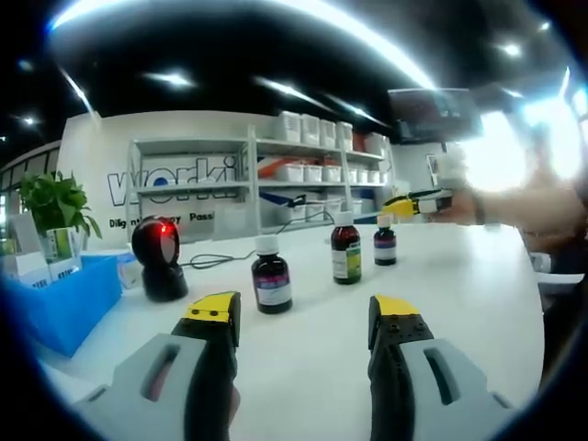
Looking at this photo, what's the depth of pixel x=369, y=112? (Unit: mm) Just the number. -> 3734
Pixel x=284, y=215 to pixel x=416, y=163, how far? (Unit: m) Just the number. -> 3.489
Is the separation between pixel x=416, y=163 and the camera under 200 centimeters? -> nope
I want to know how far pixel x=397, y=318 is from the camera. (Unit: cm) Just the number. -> 7.8
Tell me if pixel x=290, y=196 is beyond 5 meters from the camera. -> nope
